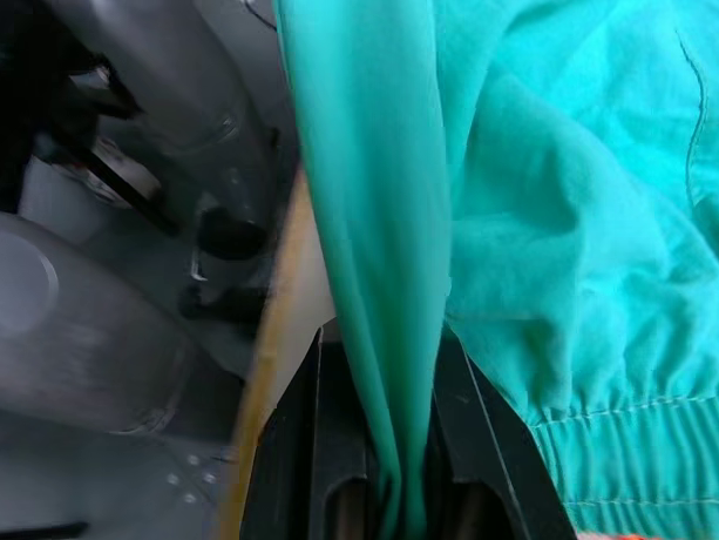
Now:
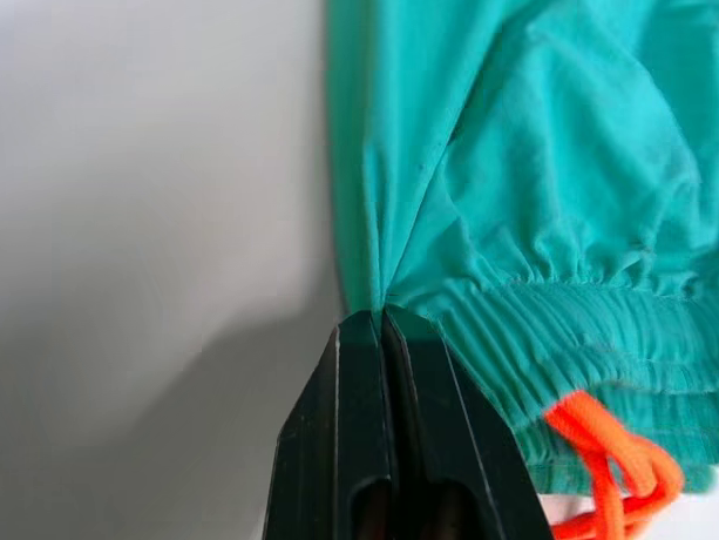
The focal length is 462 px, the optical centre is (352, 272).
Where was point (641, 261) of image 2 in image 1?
out of view
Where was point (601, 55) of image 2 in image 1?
out of view
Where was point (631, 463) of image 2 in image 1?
out of view
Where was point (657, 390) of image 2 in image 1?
out of view
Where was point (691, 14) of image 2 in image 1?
out of view
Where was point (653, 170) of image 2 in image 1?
out of view
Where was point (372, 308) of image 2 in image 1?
moved
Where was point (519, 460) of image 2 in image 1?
on the gripper
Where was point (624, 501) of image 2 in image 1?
out of view
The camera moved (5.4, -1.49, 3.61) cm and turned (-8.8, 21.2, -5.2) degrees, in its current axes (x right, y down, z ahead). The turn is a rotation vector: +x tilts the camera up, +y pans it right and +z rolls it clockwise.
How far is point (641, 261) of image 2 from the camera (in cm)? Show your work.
In image 1: out of view, so can't triangulate
Depth by eye: about 12.5 cm
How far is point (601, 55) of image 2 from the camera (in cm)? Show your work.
In image 1: out of view, so can't triangulate
Depth by eye: about 12.7 cm
